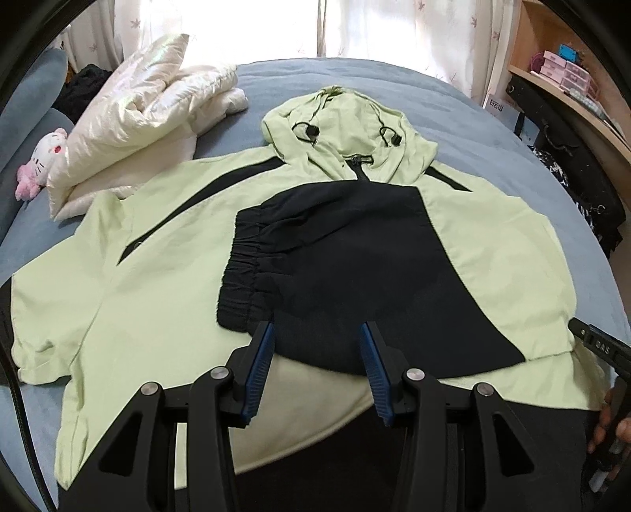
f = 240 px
- Distance of the spot at column 416, row 256 from the lens, in centimeters?
- 18.7 cm.
- Distance of the spot at column 340, row 76 from the lens, in centimeters?
- 53.3 cm.
- Distance of the spot at column 185, row 382 from the lens, in centimeters?
- 12.2 cm.
